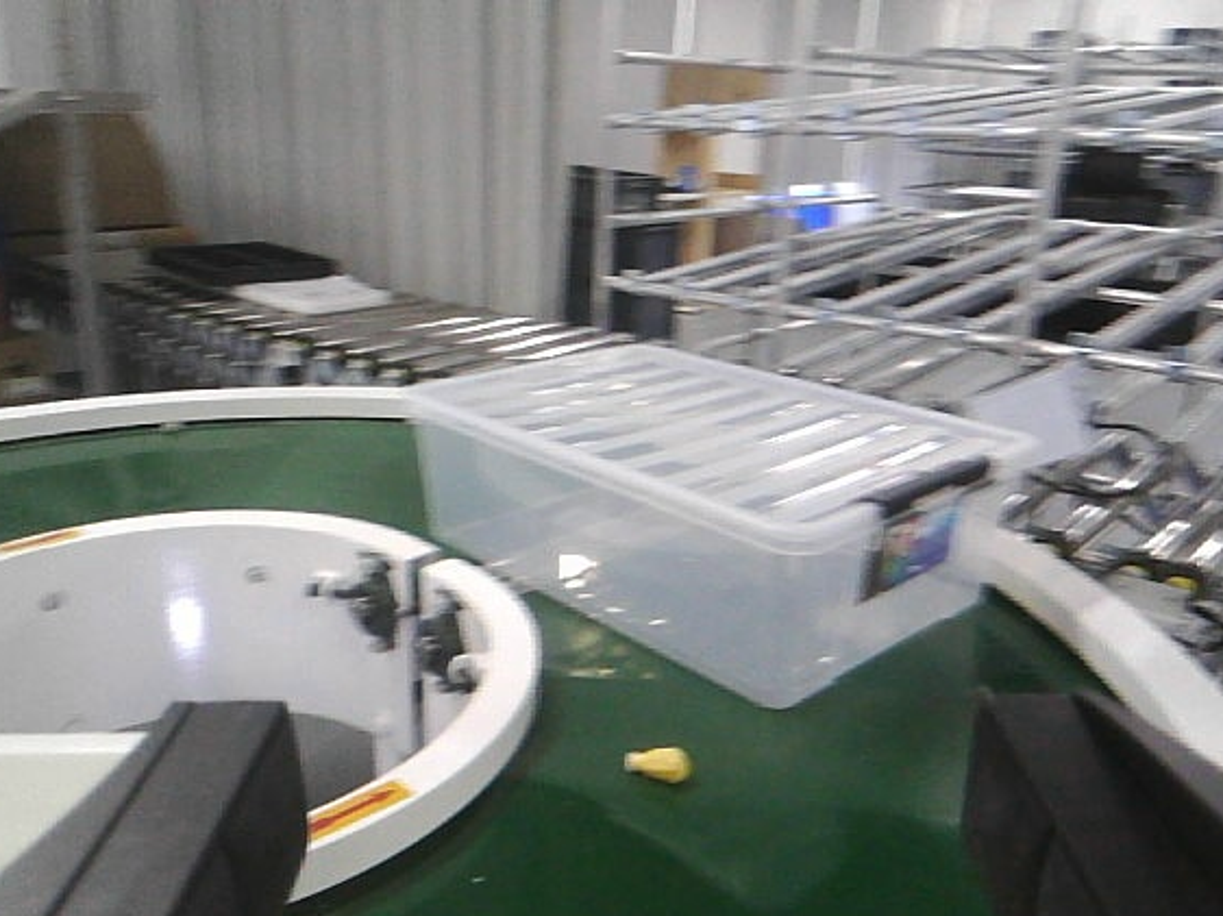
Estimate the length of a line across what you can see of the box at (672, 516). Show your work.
Actual size ≈ 61.6 cm
Edges: (421, 457), (978, 589)
Size in pixels = √((978 − 421)² + (589 − 457)²) = 572 px
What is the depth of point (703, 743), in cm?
86.1
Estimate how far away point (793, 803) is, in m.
0.788
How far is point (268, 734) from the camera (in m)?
0.116
